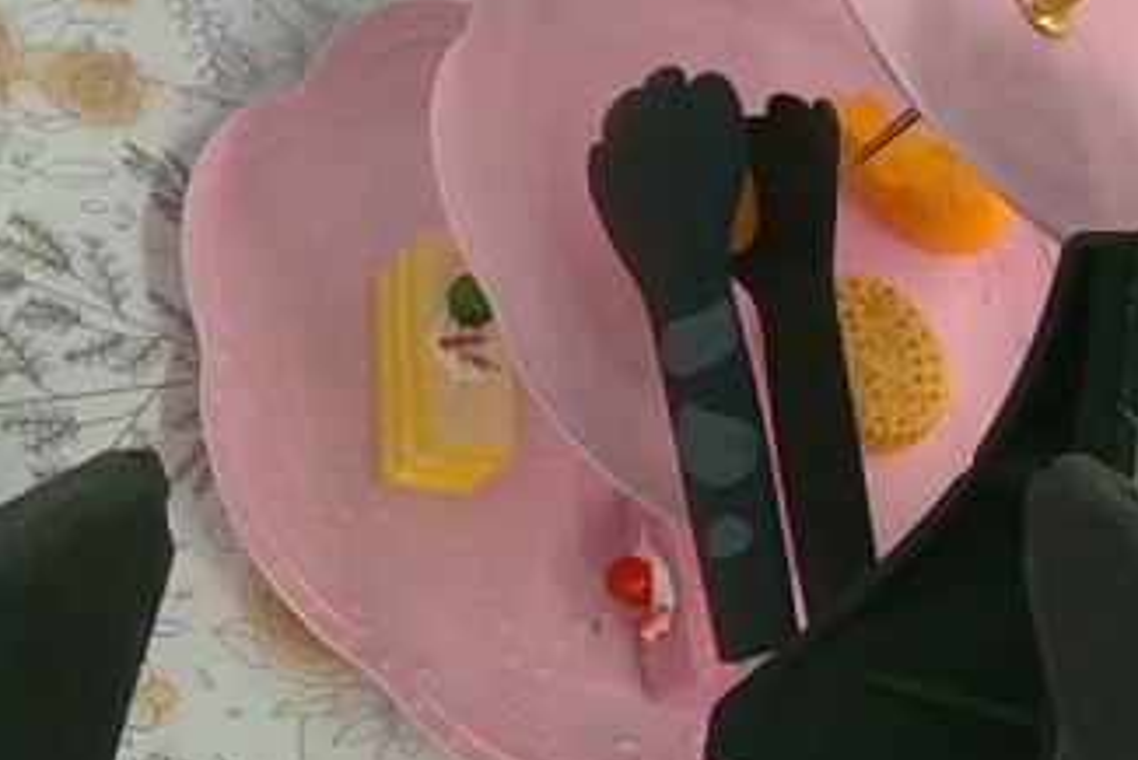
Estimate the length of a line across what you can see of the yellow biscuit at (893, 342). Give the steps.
Physical span ≈ 4.3 cm
Edges: (882, 281), (911, 443)
Span in the image = √((911 − 882)² + (443 − 281)²) = 165 px
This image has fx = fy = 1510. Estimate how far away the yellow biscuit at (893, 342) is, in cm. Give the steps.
Depth = focal length × physical span / span in the image = 1510 × 4.3 / 165 = 39.4 cm
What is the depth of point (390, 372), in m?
0.42
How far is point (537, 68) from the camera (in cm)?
36.9
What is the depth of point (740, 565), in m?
0.29
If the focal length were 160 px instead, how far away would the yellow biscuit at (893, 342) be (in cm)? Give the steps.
Depth = focal length × physical span / span in the image = 160 × 4.3 / 165 = 4.2 cm
